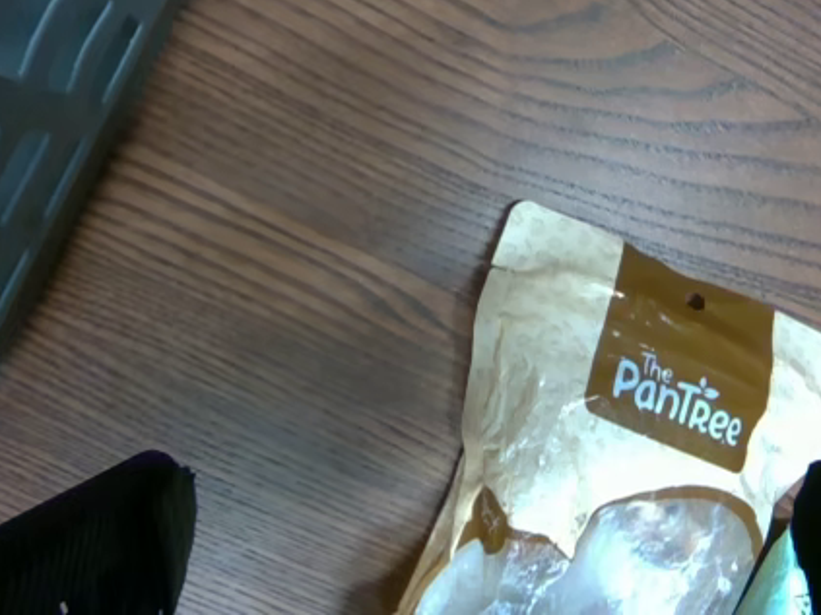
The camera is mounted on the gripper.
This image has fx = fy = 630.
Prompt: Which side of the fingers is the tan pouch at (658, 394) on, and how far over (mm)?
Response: 60 mm to the right

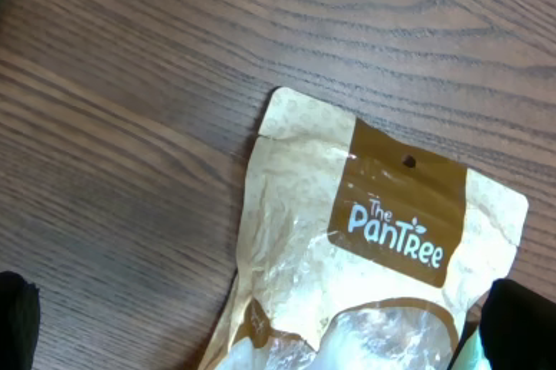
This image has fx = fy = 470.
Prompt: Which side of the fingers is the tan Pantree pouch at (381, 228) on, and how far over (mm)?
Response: 60 mm to the right

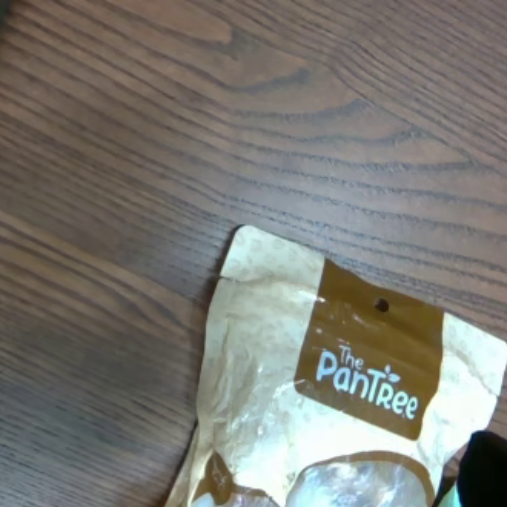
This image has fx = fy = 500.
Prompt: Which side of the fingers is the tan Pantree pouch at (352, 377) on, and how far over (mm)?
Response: 60 mm to the right

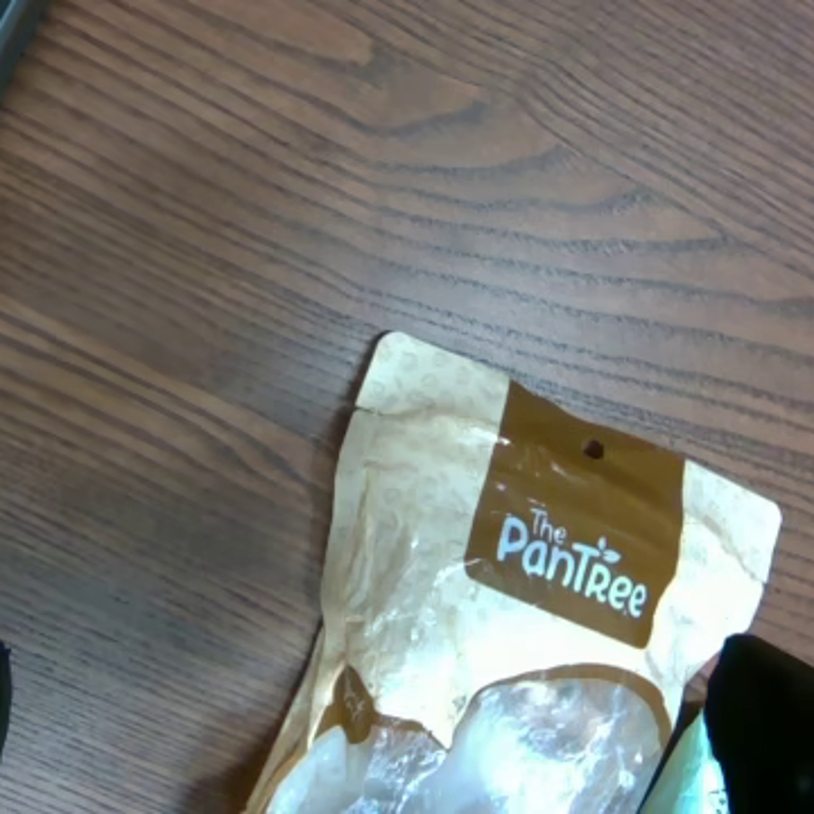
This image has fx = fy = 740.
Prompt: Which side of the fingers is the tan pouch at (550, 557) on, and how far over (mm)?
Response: 60 mm to the right

